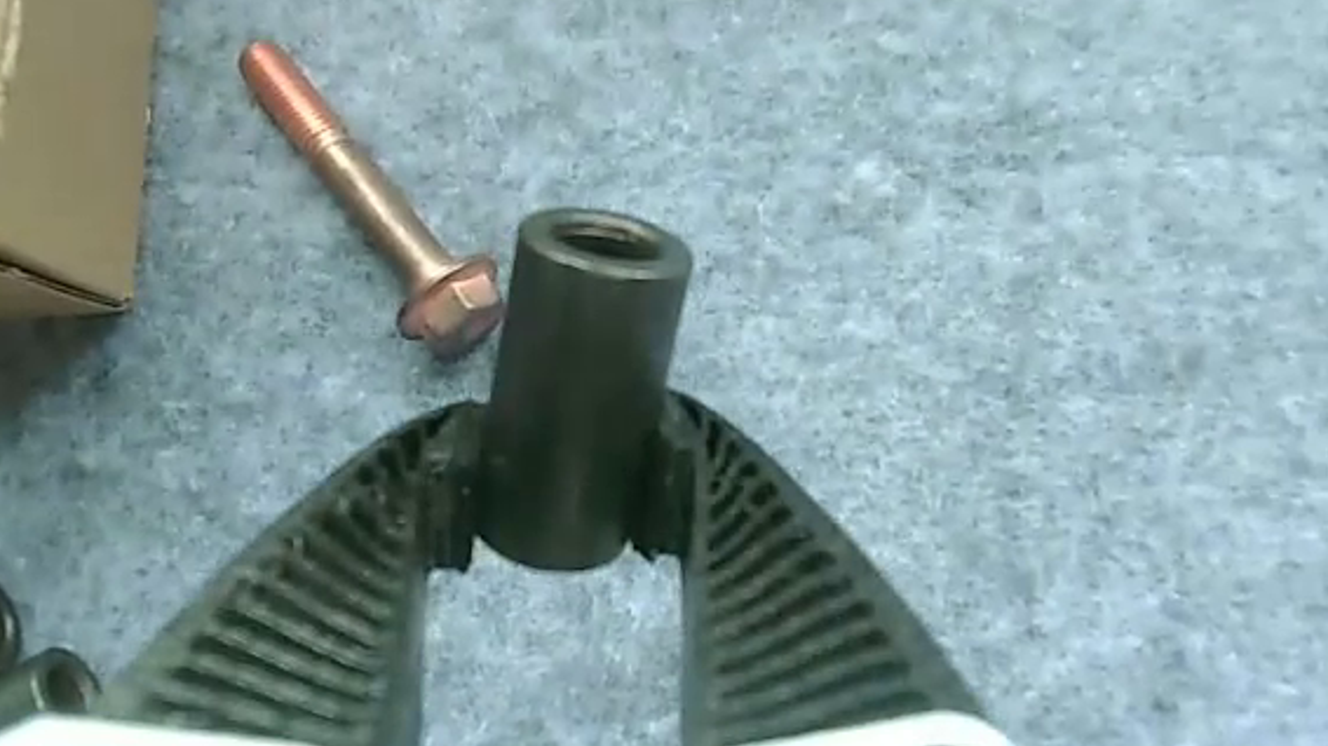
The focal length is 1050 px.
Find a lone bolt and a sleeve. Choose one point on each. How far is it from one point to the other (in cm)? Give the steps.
Lone bolt: pixel (364, 202), depth ≈ 19.6 cm
Sleeve: pixel (580, 390), depth ≈ 10.9 cm
Offset across the image ≈ 4.8 cm
Depth offset = 19.6 - 10.9 = 8.7 cm
Total distance = √(offset across the image² + depth offset²) = √(4.8² + 8.7²) = 9.9 cm
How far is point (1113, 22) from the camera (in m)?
0.20
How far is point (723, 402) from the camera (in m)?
0.19
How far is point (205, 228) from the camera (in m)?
0.21
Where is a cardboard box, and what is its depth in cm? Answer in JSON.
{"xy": [78, 10], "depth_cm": 18.4}
